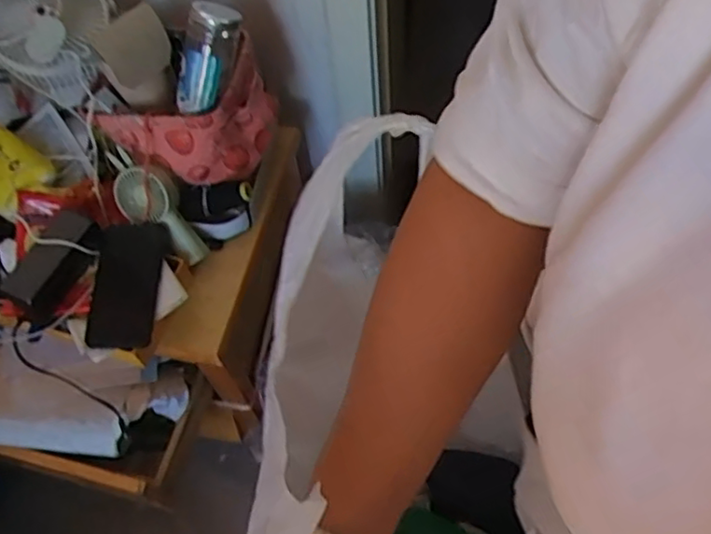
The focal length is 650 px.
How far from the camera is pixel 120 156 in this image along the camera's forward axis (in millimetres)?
822

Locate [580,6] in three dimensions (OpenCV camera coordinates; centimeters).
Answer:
(7.6, -8.8, 21.9)

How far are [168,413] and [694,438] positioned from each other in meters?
0.77

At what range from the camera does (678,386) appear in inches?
8.31

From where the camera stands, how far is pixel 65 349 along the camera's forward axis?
0.86m

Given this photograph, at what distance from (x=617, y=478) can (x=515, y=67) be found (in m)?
0.16

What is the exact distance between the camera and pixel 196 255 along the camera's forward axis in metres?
0.84

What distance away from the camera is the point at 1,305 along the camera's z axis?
81.3cm

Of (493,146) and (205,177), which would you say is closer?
(493,146)

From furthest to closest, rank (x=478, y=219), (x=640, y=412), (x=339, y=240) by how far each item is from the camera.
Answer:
(x=339, y=240)
(x=478, y=219)
(x=640, y=412)

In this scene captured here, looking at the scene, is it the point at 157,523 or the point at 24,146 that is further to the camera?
the point at 157,523

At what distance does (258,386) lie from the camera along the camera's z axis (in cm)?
100.7

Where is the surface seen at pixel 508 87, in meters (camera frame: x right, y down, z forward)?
(0.063, -0.074, 0.267)

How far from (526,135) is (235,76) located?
1.882 feet

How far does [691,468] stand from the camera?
0.21 m

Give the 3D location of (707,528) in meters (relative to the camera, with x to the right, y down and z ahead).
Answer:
(0.117, 0.087, 0.214)

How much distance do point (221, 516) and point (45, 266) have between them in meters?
0.69

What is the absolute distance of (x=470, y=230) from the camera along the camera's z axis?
0.32m

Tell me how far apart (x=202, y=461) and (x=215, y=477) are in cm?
4.4

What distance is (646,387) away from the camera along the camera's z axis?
222 millimetres

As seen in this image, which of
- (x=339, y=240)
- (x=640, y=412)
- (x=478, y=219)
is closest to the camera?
(x=640, y=412)

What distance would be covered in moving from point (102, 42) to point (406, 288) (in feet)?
2.24
